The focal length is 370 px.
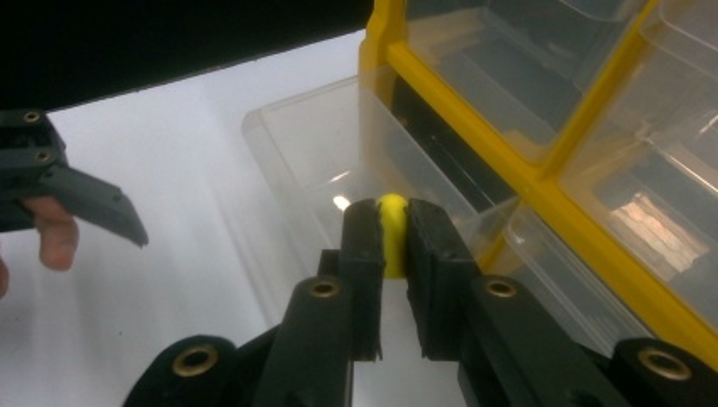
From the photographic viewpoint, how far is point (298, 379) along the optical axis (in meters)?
0.048

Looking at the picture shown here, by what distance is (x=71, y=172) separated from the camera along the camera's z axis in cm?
14.6

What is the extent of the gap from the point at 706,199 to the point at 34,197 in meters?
0.246

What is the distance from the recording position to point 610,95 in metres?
0.125

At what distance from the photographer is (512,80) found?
0.167 meters

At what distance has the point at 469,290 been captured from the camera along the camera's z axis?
0.228 ft

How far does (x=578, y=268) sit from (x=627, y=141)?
0.055m

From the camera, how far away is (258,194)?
0.988ft

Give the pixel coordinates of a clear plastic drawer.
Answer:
(314,144)

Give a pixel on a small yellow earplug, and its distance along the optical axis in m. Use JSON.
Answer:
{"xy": [392, 228], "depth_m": 0.095}

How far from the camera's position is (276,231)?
28.1cm

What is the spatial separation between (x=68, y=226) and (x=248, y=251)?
11.8cm

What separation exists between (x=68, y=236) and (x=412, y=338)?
0.639 feet

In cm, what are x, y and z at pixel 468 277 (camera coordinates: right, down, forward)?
(2.2, 1.5, 7.3)

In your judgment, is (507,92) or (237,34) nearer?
(507,92)

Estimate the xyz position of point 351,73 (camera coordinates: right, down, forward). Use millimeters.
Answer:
(-8, -140, 399)

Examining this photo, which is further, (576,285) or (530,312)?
(576,285)

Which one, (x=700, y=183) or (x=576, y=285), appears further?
(x=576, y=285)

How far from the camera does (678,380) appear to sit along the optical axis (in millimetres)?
51
